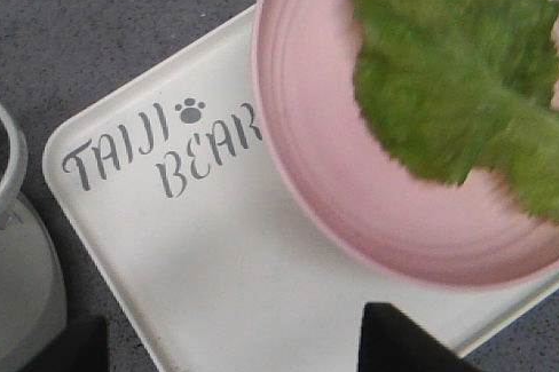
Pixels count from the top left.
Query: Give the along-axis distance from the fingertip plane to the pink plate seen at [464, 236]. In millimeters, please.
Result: 148 millimeters.
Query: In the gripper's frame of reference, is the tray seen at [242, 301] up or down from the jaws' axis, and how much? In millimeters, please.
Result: Down by 115 millimeters.
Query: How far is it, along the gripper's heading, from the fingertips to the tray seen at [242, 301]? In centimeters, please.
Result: 20.6 centimeters.
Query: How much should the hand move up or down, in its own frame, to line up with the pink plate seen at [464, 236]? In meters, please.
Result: Down by 0.044 meters.
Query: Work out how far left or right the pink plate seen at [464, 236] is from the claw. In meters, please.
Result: Right by 0.114 meters.
